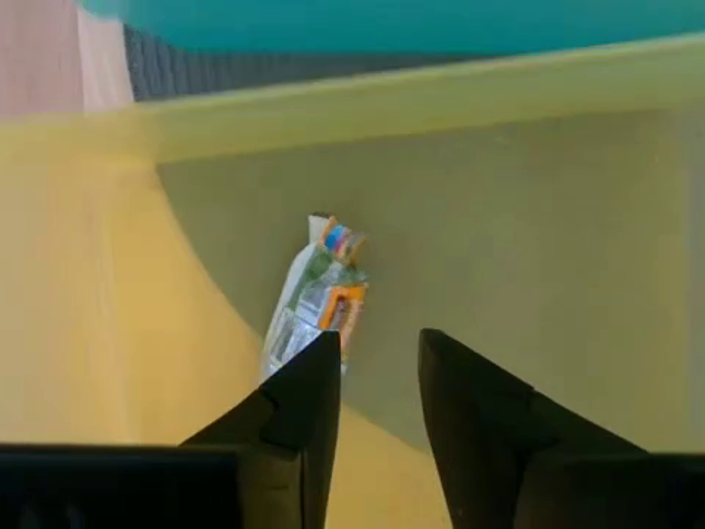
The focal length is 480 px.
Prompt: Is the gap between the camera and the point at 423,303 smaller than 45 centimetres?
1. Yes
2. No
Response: 1

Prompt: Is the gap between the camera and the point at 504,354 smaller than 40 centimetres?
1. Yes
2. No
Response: 1

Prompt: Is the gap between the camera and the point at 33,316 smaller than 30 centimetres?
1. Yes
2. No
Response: 1

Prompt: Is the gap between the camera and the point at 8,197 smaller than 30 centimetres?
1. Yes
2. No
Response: 1

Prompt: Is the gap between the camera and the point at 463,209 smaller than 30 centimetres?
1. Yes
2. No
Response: 1

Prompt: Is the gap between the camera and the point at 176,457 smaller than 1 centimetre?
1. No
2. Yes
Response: 1

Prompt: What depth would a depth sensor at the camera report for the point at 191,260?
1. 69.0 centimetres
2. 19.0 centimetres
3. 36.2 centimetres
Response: 2

